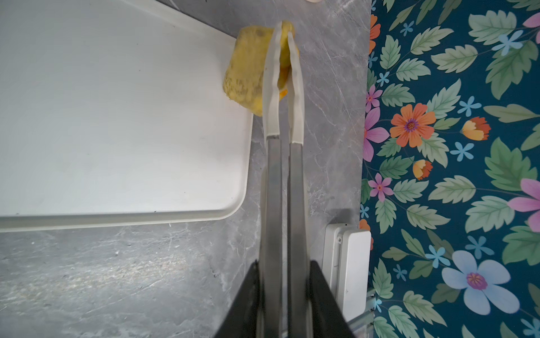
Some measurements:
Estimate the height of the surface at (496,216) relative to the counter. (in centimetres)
Its height is 19.2cm.
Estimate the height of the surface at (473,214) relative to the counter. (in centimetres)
Its height is 16.5cm.
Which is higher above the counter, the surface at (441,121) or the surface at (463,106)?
The surface at (463,106) is higher.
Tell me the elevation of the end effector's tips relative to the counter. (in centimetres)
The tips are 18.1cm up.
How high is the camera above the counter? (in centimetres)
It's 26.0cm up.
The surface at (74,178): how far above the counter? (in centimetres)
It's 0.0cm up.
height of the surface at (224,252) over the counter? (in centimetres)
Its height is 0.0cm.
